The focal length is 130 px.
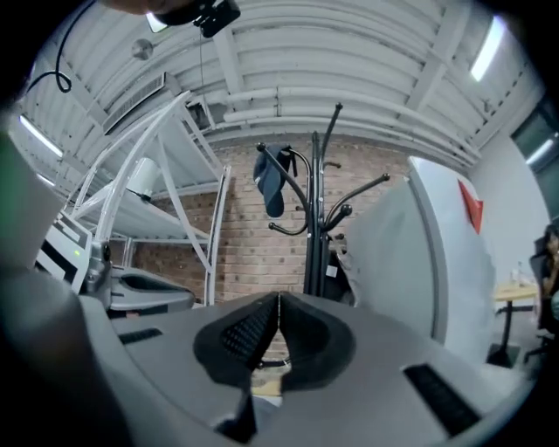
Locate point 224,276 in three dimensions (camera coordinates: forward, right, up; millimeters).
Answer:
(757, -347, -323)

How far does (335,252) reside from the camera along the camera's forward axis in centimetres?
34.3

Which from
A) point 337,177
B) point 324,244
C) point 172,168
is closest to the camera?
point 324,244

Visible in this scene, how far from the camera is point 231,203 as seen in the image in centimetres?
91.4

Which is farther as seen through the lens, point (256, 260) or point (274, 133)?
point (274, 133)

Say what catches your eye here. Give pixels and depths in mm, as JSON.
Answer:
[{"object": "rack", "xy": [314, 235], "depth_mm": 319}]

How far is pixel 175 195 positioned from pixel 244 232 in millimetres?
476

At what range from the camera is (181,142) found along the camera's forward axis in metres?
0.53

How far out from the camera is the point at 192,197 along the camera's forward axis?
0.95 metres

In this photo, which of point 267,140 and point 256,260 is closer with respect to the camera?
point 256,260

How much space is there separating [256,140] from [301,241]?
1032 mm

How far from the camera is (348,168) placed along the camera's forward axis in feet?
3.17

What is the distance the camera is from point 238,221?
0.87m

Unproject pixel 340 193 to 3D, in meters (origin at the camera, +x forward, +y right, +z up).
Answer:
(0.896, 0.432, 0.226)

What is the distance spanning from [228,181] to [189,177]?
28.4 centimetres

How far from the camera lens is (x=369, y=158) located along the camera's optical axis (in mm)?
998

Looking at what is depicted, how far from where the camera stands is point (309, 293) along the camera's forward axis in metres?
0.29

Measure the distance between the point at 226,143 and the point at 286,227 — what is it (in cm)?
105.3
